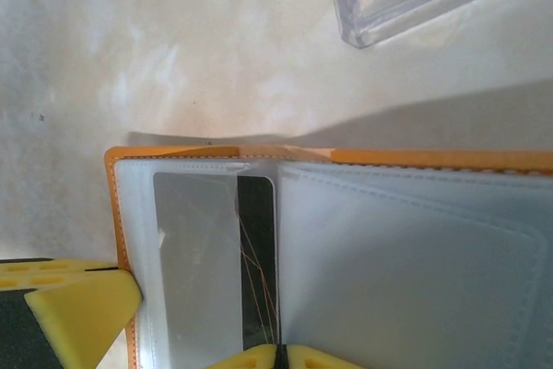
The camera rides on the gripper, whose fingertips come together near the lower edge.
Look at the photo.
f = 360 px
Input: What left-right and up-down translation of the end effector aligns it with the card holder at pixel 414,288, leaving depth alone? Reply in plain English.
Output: 2.6 centimeters to the right and 3.0 centimeters up.
